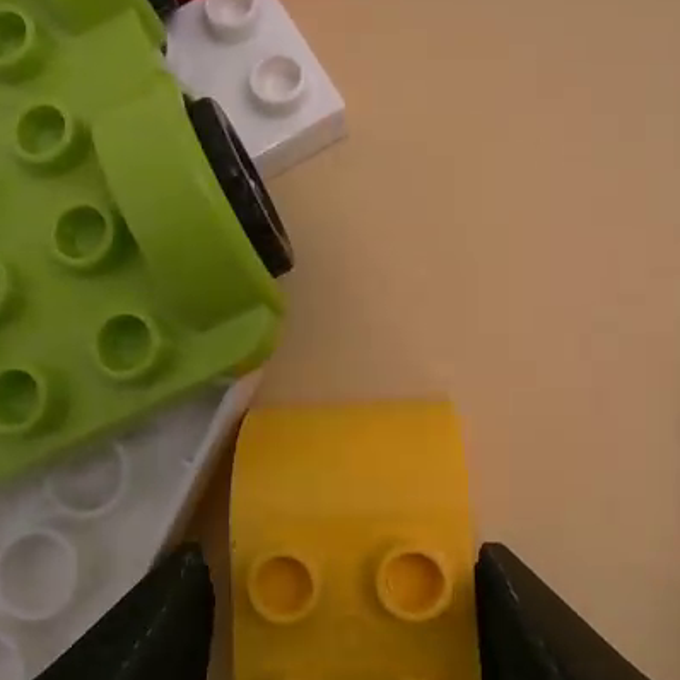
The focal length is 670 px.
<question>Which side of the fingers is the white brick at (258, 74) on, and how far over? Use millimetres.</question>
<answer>left by 13 mm</answer>
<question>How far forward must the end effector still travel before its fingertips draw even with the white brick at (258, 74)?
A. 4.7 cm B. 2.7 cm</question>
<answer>A. 4.7 cm</answer>
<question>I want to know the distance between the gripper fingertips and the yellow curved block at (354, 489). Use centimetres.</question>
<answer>1.7 cm</answer>
